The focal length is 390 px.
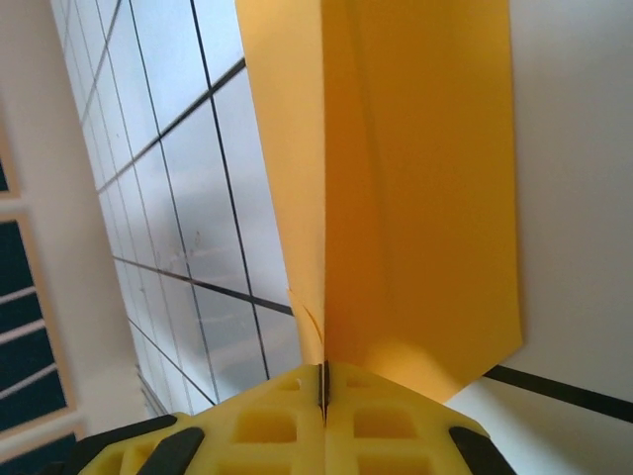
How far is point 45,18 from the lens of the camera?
1.918ft

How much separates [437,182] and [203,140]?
0.149 m

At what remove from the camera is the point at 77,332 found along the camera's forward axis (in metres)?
0.617

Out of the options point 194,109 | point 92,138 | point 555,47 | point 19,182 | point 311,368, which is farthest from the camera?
point 19,182

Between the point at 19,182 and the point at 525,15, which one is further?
the point at 19,182

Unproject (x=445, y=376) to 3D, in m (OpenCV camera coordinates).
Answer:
(0.032, 0.033, 0.095)

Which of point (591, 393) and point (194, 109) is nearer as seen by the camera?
point (591, 393)

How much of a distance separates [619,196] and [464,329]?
0.133ft

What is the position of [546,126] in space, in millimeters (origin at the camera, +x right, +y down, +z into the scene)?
(41, -21, 69)

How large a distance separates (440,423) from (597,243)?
0.041 meters

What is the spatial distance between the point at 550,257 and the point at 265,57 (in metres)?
0.108

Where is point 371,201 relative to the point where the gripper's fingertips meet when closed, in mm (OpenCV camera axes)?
(11, -44, 1)

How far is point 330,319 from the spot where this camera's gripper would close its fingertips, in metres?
0.018

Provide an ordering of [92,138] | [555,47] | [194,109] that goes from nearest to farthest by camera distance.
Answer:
1. [555,47]
2. [194,109]
3. [92,138]

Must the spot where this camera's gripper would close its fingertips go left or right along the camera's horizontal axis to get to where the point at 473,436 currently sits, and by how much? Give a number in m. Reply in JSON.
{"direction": "right", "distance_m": 0.022}

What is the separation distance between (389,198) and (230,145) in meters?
0.105

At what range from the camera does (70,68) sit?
540 millimetres

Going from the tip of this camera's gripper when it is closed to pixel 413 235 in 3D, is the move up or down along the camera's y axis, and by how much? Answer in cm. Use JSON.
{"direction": "up", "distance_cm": 3.6}

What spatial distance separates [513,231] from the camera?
7.7 cm

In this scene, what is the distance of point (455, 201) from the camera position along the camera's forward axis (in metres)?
0.082

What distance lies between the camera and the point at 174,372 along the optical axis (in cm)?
40.4

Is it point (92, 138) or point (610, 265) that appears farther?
point (92, 138)

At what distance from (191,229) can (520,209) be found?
0.691 feet

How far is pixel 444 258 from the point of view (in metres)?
0.087

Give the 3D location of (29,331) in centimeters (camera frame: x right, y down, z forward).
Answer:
(-43.3, 13.5, 58.3)

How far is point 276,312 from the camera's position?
6.87 inches

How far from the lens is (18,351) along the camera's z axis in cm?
57.8
